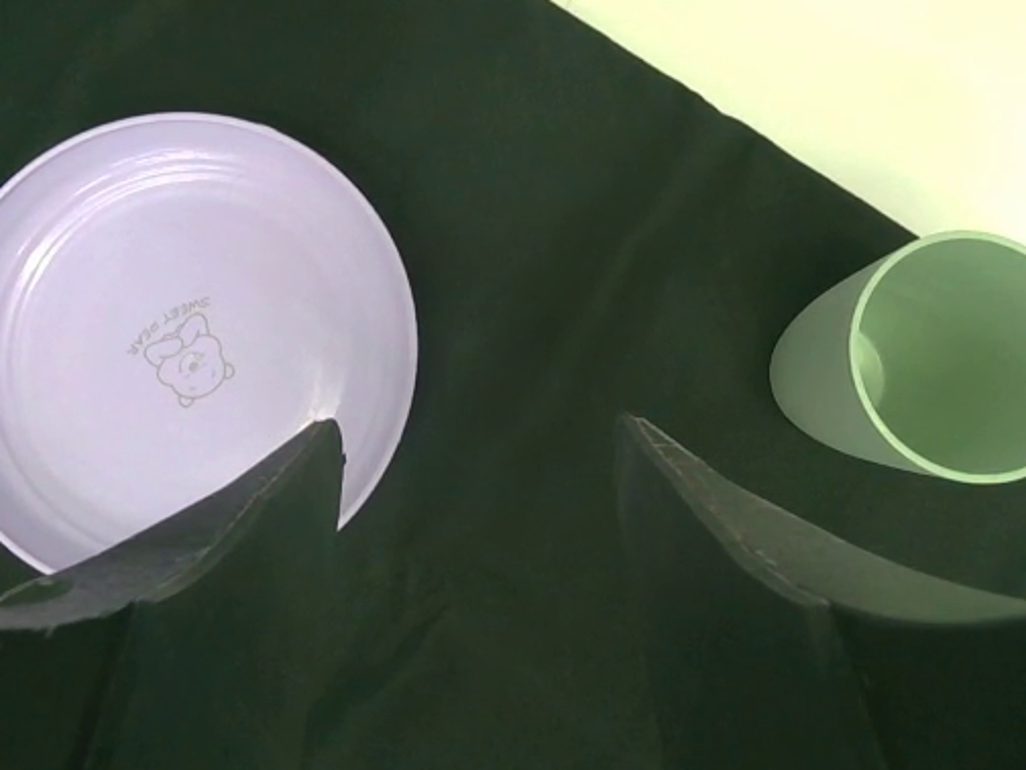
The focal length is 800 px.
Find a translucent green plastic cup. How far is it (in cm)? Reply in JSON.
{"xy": [949, 361], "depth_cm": 30.6}
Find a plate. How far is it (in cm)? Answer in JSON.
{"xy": [180, 290], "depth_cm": 34.1}
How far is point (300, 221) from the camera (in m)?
0.340
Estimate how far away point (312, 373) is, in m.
0.336
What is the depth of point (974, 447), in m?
0.266
